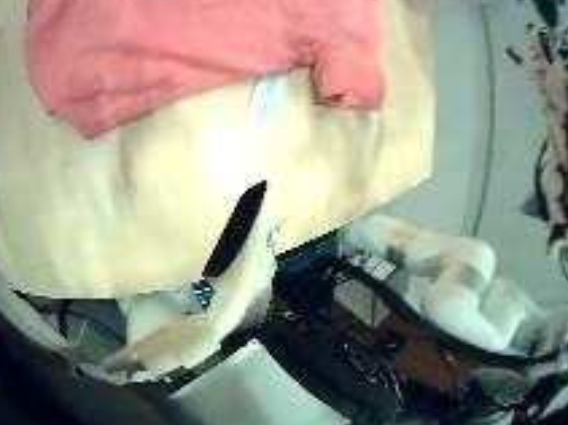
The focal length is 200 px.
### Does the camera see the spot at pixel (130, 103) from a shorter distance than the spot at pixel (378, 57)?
yep

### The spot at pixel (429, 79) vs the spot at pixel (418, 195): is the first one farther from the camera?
nope

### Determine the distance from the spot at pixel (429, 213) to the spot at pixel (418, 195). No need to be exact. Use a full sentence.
A straight line from the spot at pixel (429, 213) to the spot at pixel (418, 195) would be 135 mm long.

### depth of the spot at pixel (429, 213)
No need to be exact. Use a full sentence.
Along the camera's viewing axis, the spot at pixel (429, 213) is 1068 mm out.

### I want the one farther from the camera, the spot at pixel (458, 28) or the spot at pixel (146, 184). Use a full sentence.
Checking the spot at pixel (458, 28) against the spot at pixel (146, 184), the farther from the camera turns out to be the spot at pixel (458, 28).

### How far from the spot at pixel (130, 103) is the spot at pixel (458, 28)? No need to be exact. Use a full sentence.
As the crow flies, the spot at pixel (458, 28) to the spot at pixel (130, 103) is 1259 mm.

